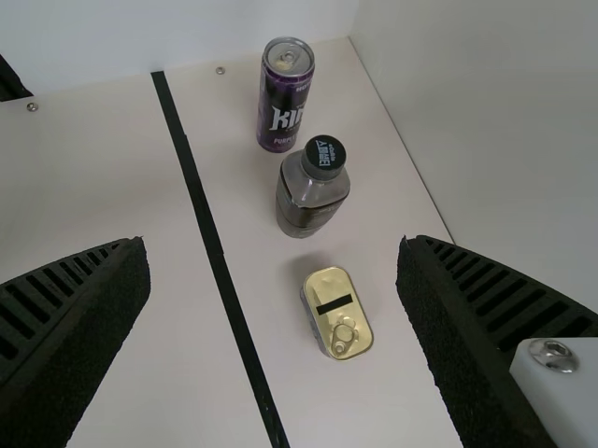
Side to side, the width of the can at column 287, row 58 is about 5.3 cm.
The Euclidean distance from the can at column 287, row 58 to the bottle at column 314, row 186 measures 14.4 cm.
